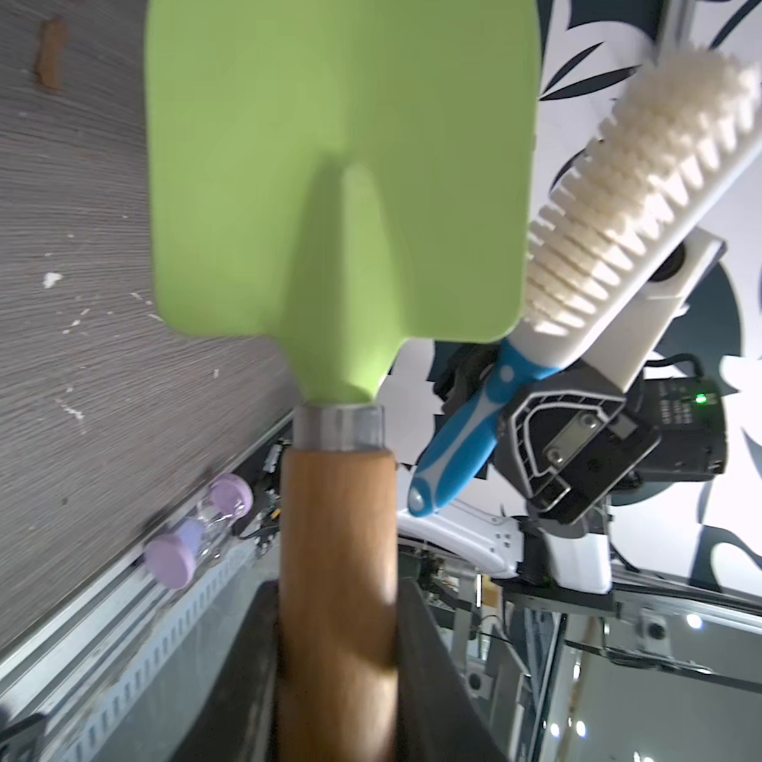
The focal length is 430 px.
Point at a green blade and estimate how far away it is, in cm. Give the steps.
Position in the image: (340, 120)
Endpoints: (151, 201), (527, 201)
Span in the image = 527 - 151 = 376 px
Actual span ≈ 6.3 cm
Depth = focal length × actual span / span in the image = 430 × 6.3 / 376 = 7.2 cm
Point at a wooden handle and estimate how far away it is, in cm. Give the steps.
Position in the image: (336, 721)
Endpoints: (280, 604), (396, 607)
Span in the image = √((396 - 280)² + (607 - 604)²) = 116 px
Actual span ≈ 1.9 cm
Depth = focal length × actual span / span in the image = 430 × 1.9 / 116 = 7.0 cm
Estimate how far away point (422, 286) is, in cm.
7.6
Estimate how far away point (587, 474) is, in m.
0.21
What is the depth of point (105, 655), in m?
0.31
